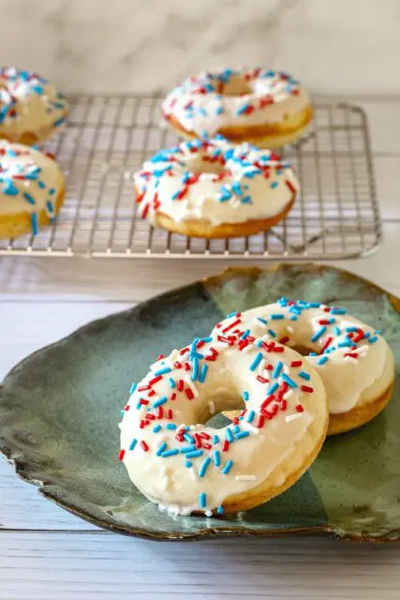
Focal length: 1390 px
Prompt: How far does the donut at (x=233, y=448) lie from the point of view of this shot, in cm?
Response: 50.3

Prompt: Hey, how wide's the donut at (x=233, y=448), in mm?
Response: 78

